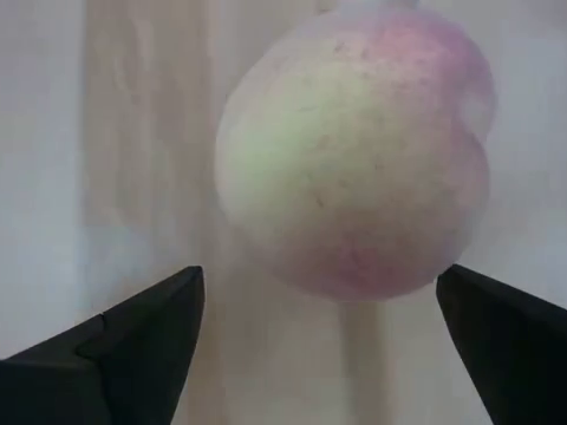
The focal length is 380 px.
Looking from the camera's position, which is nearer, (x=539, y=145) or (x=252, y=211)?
(x=252, y=211)

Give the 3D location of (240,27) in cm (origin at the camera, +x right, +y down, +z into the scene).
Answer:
(-1.7, -7.4, 15.2)

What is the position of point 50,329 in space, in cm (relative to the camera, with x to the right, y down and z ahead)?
(-8.0, 4.0, 13.0)

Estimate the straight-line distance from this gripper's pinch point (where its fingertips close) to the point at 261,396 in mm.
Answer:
55

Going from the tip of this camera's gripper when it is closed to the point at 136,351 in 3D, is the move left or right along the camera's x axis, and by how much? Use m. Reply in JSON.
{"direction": "left", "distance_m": 0.038}

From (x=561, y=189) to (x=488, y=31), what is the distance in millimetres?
75

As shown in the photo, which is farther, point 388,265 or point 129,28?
point 129,28

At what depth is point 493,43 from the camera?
164 mm

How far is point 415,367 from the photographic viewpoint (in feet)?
0.465

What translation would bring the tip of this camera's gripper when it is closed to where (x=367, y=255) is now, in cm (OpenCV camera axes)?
(0.7, -1.1, -2.9)

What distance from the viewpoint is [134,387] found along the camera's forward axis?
0.227 feet

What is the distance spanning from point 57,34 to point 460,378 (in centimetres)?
20.1

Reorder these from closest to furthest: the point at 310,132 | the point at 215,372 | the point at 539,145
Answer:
the point at 310,132
the point at 215,372
the point at 539,145

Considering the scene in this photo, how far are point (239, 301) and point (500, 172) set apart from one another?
0.384 feet

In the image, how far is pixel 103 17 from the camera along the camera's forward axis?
5.78 inches

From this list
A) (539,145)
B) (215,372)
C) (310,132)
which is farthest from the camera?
(539,145)

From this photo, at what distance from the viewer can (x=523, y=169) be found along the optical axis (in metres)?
0.158

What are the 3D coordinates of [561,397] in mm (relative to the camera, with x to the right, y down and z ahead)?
(47, 31, 63)

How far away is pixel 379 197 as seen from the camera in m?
0.077

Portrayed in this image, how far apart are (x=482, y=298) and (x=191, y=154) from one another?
10.7 cm

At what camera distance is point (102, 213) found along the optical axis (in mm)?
137

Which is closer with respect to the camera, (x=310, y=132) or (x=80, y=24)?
(x=310, y=132)

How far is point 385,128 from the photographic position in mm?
75

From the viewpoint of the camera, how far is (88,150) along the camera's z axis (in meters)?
0.139

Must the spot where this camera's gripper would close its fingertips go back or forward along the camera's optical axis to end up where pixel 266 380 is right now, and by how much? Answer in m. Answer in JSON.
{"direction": "forward", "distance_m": 0.026}

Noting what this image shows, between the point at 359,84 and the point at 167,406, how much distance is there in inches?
3.14

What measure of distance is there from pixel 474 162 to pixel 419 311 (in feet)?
0.265
